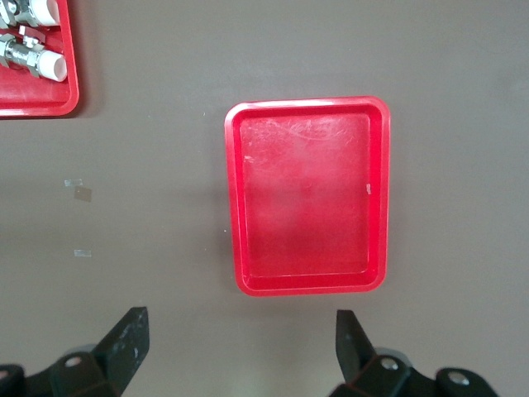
i wonder if the plain red tray @ (309, 159) is wider than 200 millimetres
Answer yes or no.
yes

Estimate how far from the lens the plain red tray @ (309, 159) is. Measure in mm. A rough figure will do. Number only.
544

